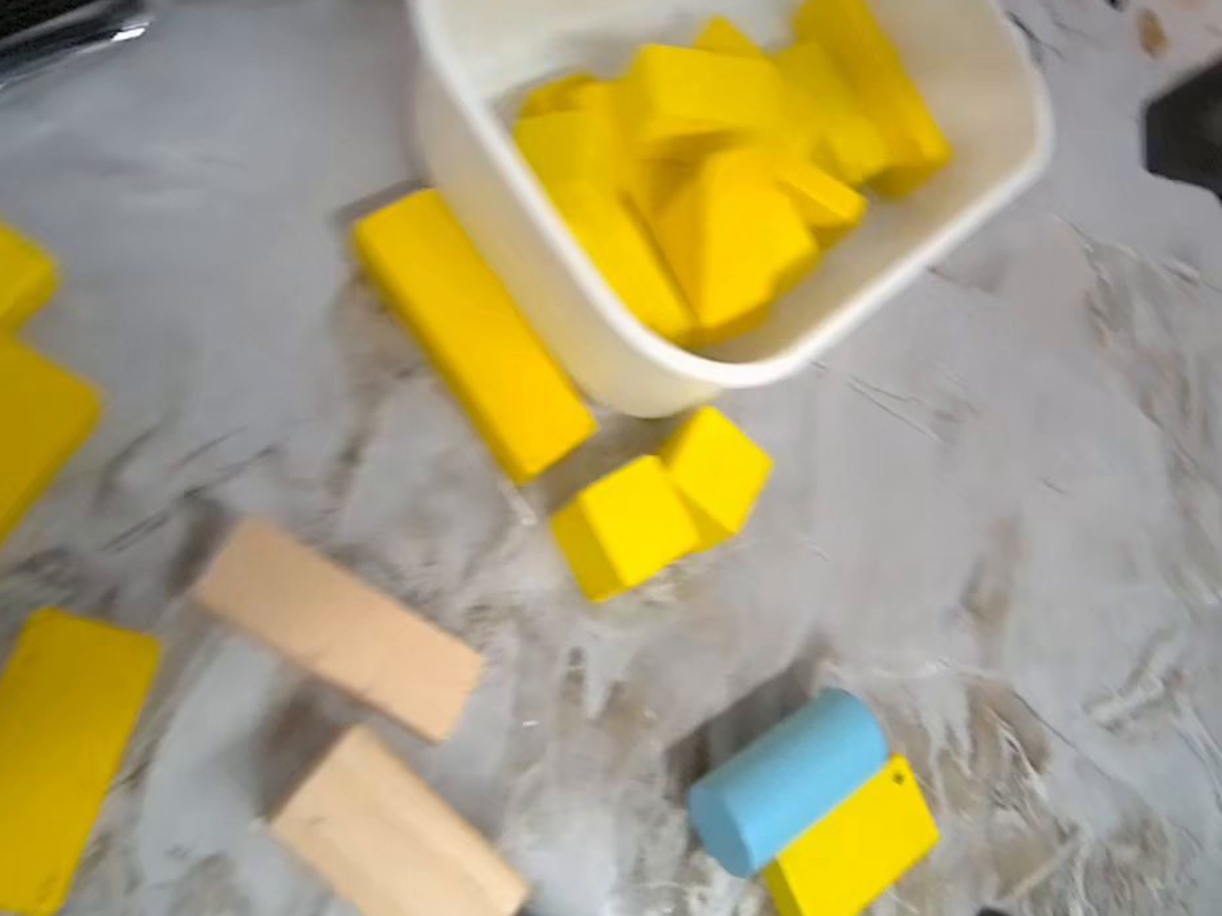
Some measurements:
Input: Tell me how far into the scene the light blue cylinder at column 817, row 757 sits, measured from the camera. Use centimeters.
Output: 27.5 cm.
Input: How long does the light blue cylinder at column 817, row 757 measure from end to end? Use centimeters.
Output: 6.6 cm.
